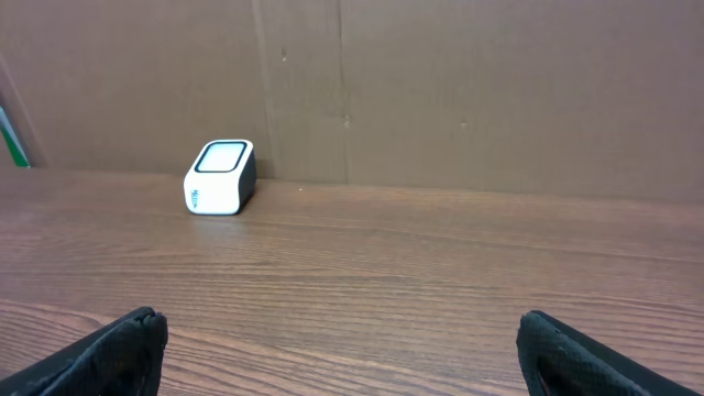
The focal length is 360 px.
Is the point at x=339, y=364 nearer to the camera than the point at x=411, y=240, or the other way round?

the point at x=339, y=364

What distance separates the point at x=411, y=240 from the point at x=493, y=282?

about 4.7 inches

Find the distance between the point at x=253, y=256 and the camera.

about 18.0 inches

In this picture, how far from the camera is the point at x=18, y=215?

about 23.7 inches

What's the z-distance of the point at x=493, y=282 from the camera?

about 15.4 inches

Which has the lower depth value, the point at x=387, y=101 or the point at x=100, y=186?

the point at x=387, y=101

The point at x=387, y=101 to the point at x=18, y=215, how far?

about 25.8 inches

